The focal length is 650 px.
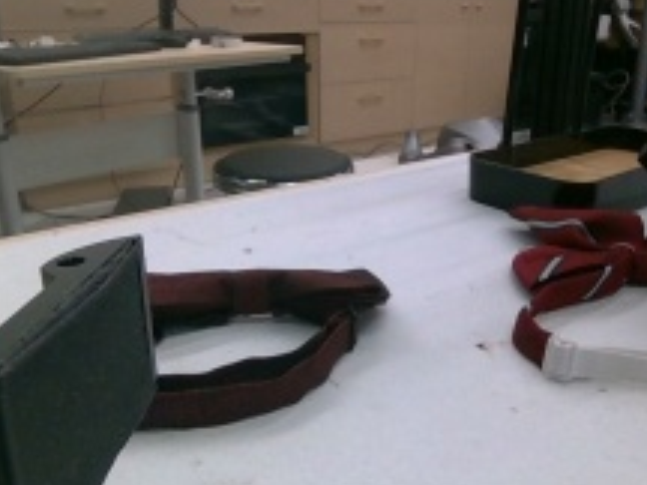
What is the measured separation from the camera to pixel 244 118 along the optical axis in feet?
9.415

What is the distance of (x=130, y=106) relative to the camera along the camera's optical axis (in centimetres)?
244.7

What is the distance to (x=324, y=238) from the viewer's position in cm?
38.6

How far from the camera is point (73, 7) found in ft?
7.606

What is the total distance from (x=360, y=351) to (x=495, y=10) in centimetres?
349.6

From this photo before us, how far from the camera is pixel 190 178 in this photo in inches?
82.21

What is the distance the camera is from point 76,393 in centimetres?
7.8

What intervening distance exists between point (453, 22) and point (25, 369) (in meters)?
3.454

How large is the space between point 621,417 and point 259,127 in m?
2.786

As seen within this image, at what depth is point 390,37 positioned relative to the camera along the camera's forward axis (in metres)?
3.074

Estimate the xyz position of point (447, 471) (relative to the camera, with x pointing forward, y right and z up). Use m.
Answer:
(0.195, 0.038, -0.069)

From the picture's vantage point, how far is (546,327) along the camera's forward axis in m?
0.278

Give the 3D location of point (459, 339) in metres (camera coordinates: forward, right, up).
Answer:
(0.271, 0.057, -0.041)

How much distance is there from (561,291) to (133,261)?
0.788 feet

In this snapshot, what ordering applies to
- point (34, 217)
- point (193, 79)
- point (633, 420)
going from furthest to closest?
point (34, 217) > point (193, 79) > point (633, 420)

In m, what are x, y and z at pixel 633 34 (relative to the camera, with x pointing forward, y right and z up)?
(3.333, 1.641, 1.102)

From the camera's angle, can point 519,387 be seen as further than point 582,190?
No

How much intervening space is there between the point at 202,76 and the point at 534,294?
101.59 inches

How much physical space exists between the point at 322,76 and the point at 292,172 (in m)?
1.665

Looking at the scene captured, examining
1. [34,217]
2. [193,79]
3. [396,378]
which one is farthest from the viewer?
[34,217]

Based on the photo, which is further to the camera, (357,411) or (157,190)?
(157,190)

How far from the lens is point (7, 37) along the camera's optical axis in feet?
7.345
